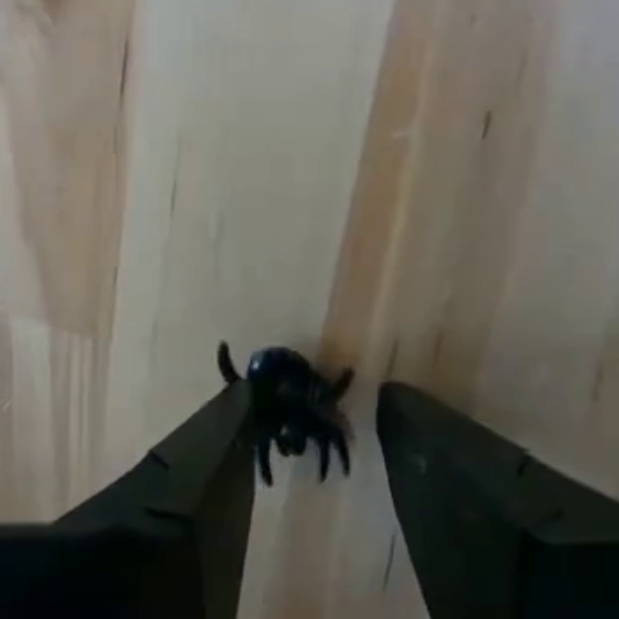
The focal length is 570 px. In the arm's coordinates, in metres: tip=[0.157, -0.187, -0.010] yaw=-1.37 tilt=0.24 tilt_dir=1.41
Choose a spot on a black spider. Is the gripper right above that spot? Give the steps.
Black spider: at (293, 399)
Going straight down, the gripper lands at: (322, 406)
Error right in the image ~ -0.005 m
Error up in the image ~ 0.003 m
Image right, in the arm's axes = (cos(yaw), sin(yaw)) = (cos(-1.37), sin(-1.37)) = (0.199, -0.980)
Image up, in the arm's axes = (-sin(yaw), cos(yaw)) = (0.980, 0.199)
Move = error right * image right + error up * image up = -0.005 * (0.199, -0.980) + 0.003 * (0.980, 0.199) = (0.002, 0.005) m
New position = tip + move = (0.157, -0.187) + (0.002, 0.005) = (0.159, -0.182) m
Distance to move = sqrt(0.002**2 + 0.005**2) = 0.005 m
Lined up (within 0.02 m)? 0.005 < 0.02, so yes
